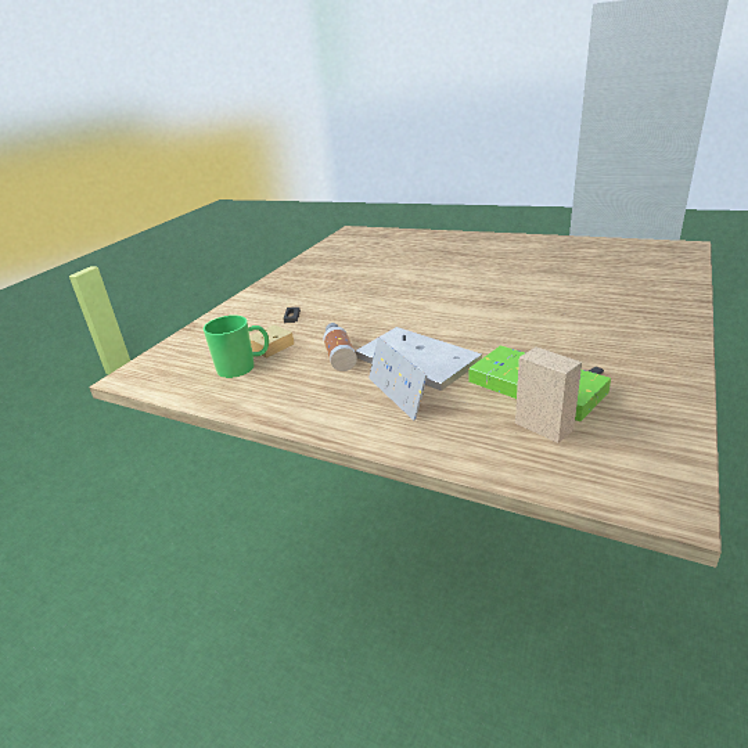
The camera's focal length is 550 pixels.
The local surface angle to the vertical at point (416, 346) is 89°.
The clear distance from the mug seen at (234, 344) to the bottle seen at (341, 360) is 114 millimetres.
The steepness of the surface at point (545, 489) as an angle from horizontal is 0°.
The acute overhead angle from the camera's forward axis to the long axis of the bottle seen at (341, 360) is 10°.
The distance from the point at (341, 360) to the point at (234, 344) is 213 millimetres.
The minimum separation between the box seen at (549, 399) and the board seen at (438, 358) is 155 millimetres.
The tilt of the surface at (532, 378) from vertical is 0°.
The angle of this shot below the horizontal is 31°.
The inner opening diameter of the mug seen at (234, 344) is 82 millimetres.
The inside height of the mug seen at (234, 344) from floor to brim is 96 millimetres.
